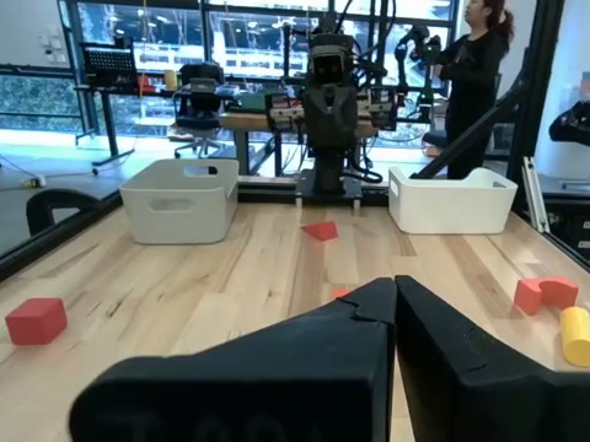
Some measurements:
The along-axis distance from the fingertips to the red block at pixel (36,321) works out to 8 inches.
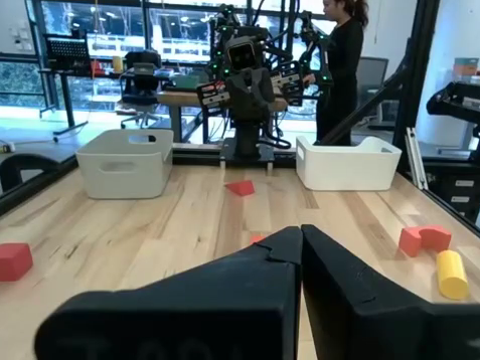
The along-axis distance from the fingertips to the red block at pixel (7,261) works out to 8 inches.
